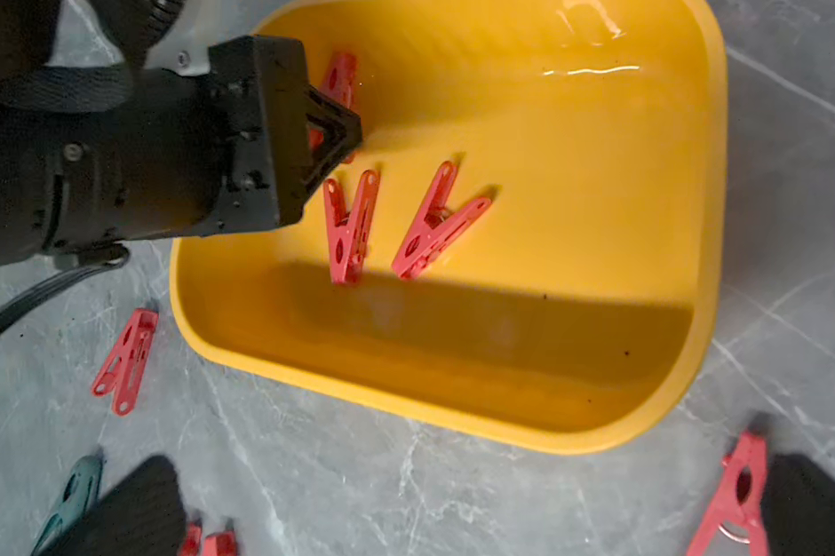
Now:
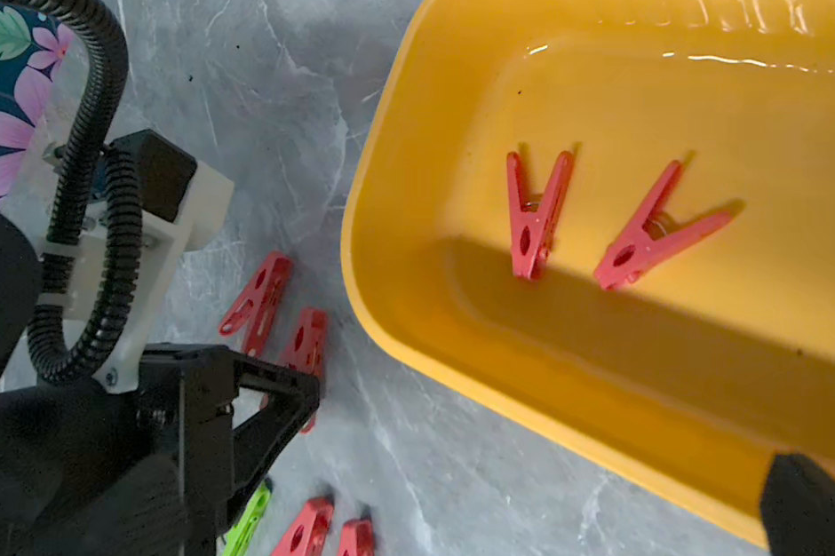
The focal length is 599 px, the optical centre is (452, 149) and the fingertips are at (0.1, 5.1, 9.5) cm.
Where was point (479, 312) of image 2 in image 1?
[310, 321]
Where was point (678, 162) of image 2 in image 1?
[449, 163]
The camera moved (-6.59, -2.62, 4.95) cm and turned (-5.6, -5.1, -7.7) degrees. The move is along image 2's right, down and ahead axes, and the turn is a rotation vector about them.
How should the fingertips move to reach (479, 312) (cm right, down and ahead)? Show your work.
Same point in image 1: (310, 321)
Lens distortion: small
Corrected for the turn = (310, 321) rotated by (5.6, 5.1, 7.7) degrees = (351, 241)
Shift in x = 351 - 479 = -128 px
Pixels from centre = 351 - 452 = -101 px
Depth = (focal length * move right - pixels from centre * move ahead) / shift = (599 * (-6.59) - (-101) * 4.95) / (-128) = (-3947.41 - (-499.95)) / (-128) = -3447.46 / (-128) = 26.9 cm
Right of the camera ~ 1.2 cm
Down from the camera ~ 6.9 cm
Offset = (right, down, depth) - fingertips = (1.2, 6.9, 26.9) - (0.1, 5.1, 9.5) = (1.1, 1.8, 17.4) cm
Would the fingertips close on that exact spot? no
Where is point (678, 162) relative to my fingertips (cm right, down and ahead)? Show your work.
Same point in image 1: (449, 163)
Lens distortion: small
Corrected for the turn = (449, 163) rotated by (5.6, 5.1, 7.7) degrees = (504, 108)
Shift in x = 504 - 678 = -174 px
Pixels from centre = 504 - 452 = 52 px
Depth = (focal length * move right - pixels from centre * move ahead) / shift = (599 * (-6.59) - 52 * 4.95) / (-174) = (-3947.41 - 257.4) / (-174) = -4204.81 / (-174) = 24.2 cm
Right of the camera = (x - centre x) * depth / focal length = (678 - 452) * 24.2 / 599 = 9.1 cm
Down from the camera = (y - centre y) * depth / focal length = (162 - 149) * 24.2 / 599 = 0.5 cm
Offset = (right, down, depth) - fingertips = (9.1, 0.5, 24.2) - (0.1, 5.1, 9.5) = (9.0, -4.6, 14.7) cm
Would the fingertips close on that exact spot? no
